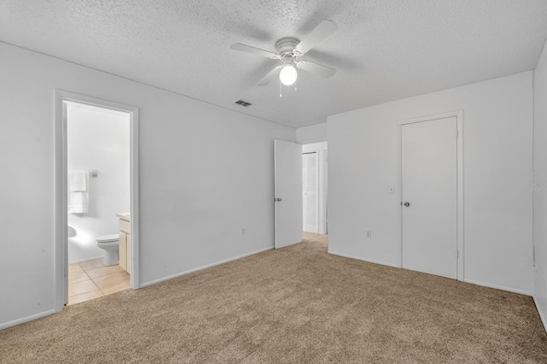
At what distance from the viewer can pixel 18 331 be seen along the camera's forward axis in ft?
6.52

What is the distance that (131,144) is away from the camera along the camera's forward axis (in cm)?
282

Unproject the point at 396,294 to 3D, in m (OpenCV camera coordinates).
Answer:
(1.32, 1.21, 2.75)

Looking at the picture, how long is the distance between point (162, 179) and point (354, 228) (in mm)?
2968

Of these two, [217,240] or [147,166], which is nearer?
[147,166]

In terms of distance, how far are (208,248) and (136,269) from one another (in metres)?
1.01

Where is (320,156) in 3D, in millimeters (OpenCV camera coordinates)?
(1152, -616, 6237)

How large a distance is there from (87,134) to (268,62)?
3.42 metres

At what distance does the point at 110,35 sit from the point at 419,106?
361cm

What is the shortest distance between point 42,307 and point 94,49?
2365mm

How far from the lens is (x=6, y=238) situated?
204 cm

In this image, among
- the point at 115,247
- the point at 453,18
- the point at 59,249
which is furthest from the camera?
the point at 115,247

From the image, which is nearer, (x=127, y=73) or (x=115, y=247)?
(x=127, y=73)

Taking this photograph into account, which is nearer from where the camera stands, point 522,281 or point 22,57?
point 22,57

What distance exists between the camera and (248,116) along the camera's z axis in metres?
4.28

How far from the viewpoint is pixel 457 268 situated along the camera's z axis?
10.4 feet

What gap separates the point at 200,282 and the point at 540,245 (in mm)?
3467

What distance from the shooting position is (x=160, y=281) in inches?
119

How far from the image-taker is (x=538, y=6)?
5.67 ft

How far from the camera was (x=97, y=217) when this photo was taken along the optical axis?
4.13 m

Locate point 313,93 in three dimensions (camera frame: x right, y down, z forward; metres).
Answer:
(0.51, -1.15, 3.28)

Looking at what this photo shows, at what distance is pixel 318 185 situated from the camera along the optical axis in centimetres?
626

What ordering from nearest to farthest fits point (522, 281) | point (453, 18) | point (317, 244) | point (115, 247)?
point (453, 18) < point (522, 281) < point (115, 247) < point (317, 244)
